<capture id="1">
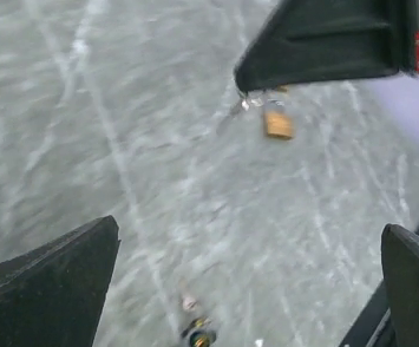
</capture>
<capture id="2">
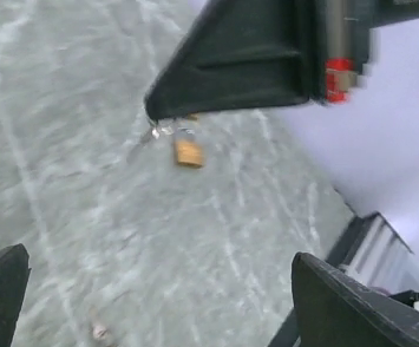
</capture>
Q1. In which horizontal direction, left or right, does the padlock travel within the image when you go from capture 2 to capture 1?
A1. right

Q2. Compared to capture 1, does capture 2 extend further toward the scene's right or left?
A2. right

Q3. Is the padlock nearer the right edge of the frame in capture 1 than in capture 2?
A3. yes

